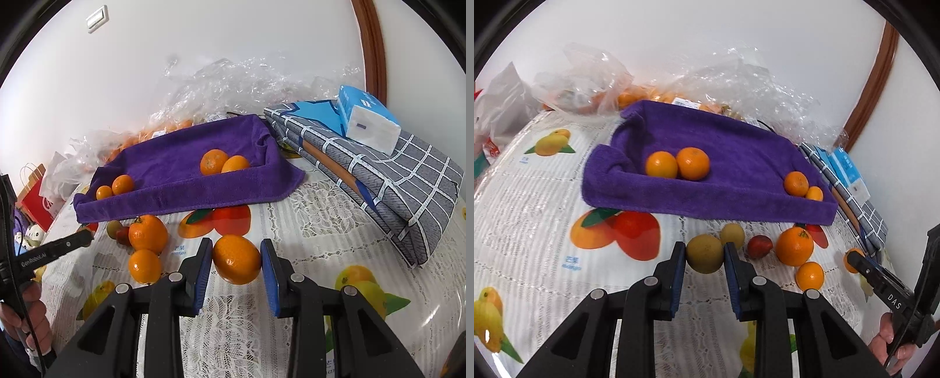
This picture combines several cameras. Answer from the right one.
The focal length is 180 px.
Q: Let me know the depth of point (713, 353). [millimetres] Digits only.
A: 95
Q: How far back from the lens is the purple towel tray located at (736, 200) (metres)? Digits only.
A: 0.175
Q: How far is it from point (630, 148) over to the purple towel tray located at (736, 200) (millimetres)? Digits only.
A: 126
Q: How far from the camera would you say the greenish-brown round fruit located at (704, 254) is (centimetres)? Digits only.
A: 11.0
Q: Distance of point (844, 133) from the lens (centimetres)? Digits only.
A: 44.8
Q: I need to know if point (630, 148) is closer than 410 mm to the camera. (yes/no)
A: Yes
